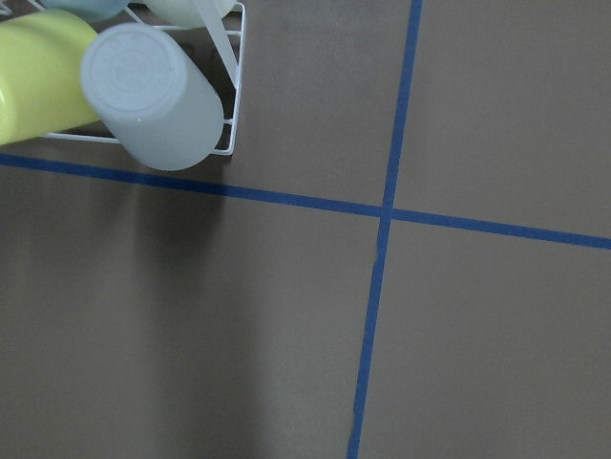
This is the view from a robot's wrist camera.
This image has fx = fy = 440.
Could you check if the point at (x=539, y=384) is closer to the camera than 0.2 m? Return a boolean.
False

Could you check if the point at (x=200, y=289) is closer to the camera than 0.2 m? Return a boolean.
False

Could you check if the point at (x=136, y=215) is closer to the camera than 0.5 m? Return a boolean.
True

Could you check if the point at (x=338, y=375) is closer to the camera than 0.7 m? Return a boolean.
True

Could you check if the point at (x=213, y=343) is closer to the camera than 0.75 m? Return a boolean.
True

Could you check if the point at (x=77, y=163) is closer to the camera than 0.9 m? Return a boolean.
True

